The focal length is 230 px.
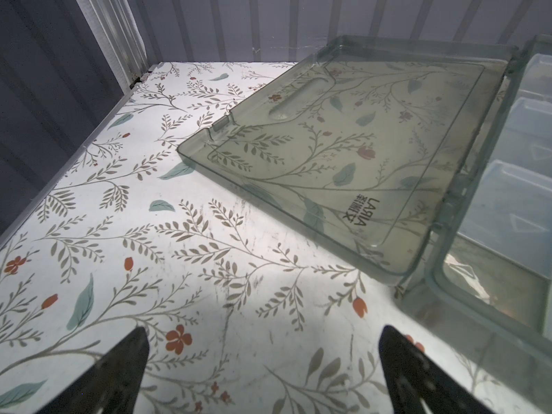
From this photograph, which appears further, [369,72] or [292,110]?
[369,72]

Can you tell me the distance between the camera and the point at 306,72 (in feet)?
1.010

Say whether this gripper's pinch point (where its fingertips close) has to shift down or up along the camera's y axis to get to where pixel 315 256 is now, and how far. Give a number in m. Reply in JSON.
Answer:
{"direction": "up", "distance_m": 0.019}

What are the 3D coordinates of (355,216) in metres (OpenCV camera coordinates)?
(0.060, 0.007, 0.179)

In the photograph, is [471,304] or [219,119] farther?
[219,119]

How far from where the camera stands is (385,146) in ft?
0.735

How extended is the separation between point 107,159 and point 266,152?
0.515ft

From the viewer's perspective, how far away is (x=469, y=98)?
0.267 m

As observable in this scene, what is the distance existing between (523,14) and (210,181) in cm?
44.0

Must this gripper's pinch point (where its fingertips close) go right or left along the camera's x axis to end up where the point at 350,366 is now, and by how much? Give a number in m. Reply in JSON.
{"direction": "right", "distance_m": 0.045}

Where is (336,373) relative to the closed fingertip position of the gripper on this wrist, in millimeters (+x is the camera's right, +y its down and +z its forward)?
(37, 30, 29)

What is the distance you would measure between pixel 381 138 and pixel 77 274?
0.273m

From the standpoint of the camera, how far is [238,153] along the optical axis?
21.9cm

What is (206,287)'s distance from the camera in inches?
5.81

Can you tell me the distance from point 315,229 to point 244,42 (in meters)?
0.329

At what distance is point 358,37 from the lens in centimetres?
34.6

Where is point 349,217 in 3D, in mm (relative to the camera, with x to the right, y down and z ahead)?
(55, 7, 179)

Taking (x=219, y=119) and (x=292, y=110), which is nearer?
(x=219, y=119)

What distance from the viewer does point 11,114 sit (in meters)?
0.228

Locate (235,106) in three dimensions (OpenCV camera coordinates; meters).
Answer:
(-0.045, -0.103, 0.251)

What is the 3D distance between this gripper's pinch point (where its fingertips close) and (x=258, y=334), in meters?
0.043

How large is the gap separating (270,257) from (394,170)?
0.131m

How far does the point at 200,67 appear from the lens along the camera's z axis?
0.334 m

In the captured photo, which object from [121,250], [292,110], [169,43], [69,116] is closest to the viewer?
[121,250]

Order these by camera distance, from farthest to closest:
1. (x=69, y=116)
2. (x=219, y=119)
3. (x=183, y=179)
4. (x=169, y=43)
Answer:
(x=169, y=43) → (x=69, y=116) → (x=219, y=119) → (x=183, y=179)

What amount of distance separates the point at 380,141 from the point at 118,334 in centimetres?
25.0

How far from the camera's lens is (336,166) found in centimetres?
21.0
